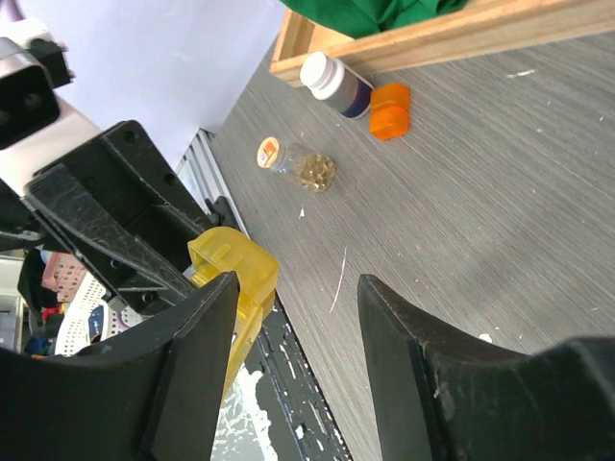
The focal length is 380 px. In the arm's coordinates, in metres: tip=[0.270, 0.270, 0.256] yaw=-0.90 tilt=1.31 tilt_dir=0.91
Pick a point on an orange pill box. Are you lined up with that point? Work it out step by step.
Orange pill box: pixel (389, 103)
Going straight down, the gripper lands at: (497, 326)
Error right in the picture ≈ -0.062 m
Error up in the picture ≈ 0.245 m
Picture right, in the arm's axes = (cos(yaw), sin(yaw)) = (cos(-0.90), sin(-0.90)) = (0.622, -0.783)
Picture up, in the arm's axes = (-sin(yaw), cos(yaw)) = (0.783, 0.622)
Move = error right × picture right + error up × picture up = -0.062 × (0.622, -0.783) + 0.245 × (0.783, 0.622) = (0.153, 0.201) m
New position = tip + move = (0.270, 0.270) + (0.153, 0.201) = (0.423, 0.471) m
Length of the move = √(0.153² + 0.201²) = 0.253 m
Lined up (within 0.02 m)? 0.253 ≥ 0.02, so no
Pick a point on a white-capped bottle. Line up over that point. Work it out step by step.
White-capped bottle: pixel (333, 84)
Going straight down, the gripper lands at: (497, 326)
Error right in the picture ≈ -0.105 m
Error up in the picture ≈ 0.268 m
Picture right, in the arm's axes = (cos(yaw), sin(yaw)) = (cos(-0.90), sin(-0.90)) = (0.622, -0.783)
Picture up, in the arm's axes = (-sin(yaw), cos(yaw)) = (0.783, 0.622)
Move = error right × picture right + error up × picture up = -0.105 × (0.622, -0.783) + 0.268 × (0.783, 0.622) = (0.145, 0.249) m
New position = tip + move = (0.270, 0.270) + (0.145, 0.249) = (0.415, 0.519) m
Length of the move = √(0.145² + 0.249²) = 0.288 m
Already lined up (within 0.02 m)? 0.288 ≥ 0.02, so no
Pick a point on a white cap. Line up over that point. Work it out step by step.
White cap: pixel (317, 69)
Going straight down, the gripper lands at: (497, 326)
Error right in the picture ≈ -0.111 m
Error up in the picture ≈ 0.280 m
Picture right, in the arm's axes = (cos(yaw), sin(yaw)) = (cos(-0.90), sin(-0.90)) = (0.622, -0.783)
Picture up, in the arm's axes = (-sin(yaw), cos(yaw)) = (0.783, 0.622)
Move = error right × picture right + error up × picture up = -0.111 × (0.622, -0.783) + 0.280 × (0.783, 0.622) = (0.150, 0.261) m
New position = tip + move = (0.270, 0.270) + (0.150, 0.261) = (0.420, 0.531) m
Length of the move = √(0.150² + 0.261²) = 0.301 m
Already lined up (within 0.02 m)? 0.301 ≥ 0.02, so no
